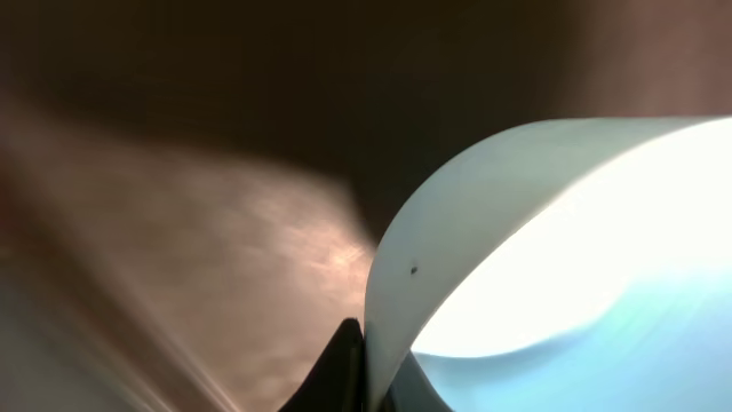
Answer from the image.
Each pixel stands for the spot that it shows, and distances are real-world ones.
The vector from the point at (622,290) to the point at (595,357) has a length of 1.1 inches.
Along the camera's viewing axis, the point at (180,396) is 6.1 inches out.
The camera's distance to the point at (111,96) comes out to 4.4 inches.
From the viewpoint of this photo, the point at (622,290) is 5.6 inches away.
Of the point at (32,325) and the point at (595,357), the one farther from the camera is the point at (595,357).
